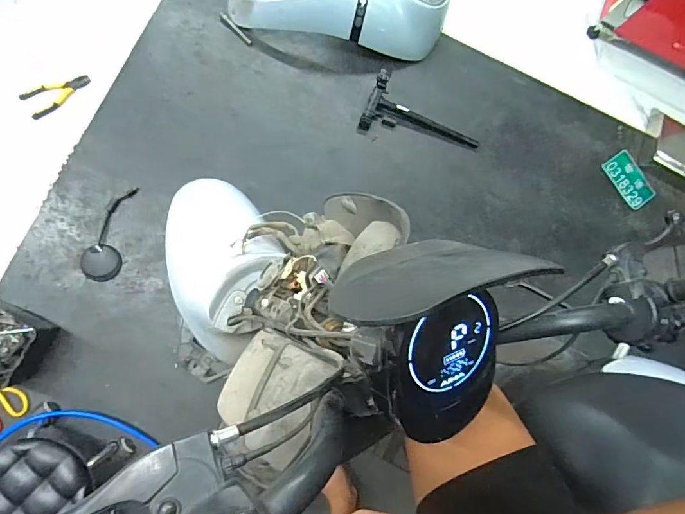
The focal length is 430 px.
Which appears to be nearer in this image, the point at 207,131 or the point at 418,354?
the point at 418,354

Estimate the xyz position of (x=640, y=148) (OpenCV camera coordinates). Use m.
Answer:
(0.990, -0.362, 1.426)

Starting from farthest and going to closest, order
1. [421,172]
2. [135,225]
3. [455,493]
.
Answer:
1. [421,172]
2. [135,225]
3. [455,493]

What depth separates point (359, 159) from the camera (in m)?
1.39

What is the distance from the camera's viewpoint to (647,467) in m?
0.58

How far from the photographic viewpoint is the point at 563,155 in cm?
141.2

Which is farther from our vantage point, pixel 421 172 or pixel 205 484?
pixel 421 172

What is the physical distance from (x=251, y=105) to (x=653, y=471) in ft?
4.28

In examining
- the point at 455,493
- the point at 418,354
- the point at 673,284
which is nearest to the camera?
the point at 418,354

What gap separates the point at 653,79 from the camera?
1.46 meters

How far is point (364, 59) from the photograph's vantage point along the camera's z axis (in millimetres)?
1419

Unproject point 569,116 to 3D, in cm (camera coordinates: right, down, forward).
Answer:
(73.9, -45.7, 139.6)

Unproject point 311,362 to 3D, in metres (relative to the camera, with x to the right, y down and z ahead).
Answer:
(-0.034, 0.117, 0.474)

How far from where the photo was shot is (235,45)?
136.6 cm

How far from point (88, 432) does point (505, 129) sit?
1.53 metres

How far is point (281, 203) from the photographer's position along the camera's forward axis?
1.40 metres

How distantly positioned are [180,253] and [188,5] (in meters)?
0.94

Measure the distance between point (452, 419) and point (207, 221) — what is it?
2.301 ft

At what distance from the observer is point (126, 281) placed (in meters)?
1.24

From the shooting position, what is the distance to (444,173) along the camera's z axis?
55.43 inches

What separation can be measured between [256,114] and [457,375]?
1.22 metres

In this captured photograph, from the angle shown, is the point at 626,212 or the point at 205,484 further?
the point at 626,212

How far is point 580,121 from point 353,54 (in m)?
0.78
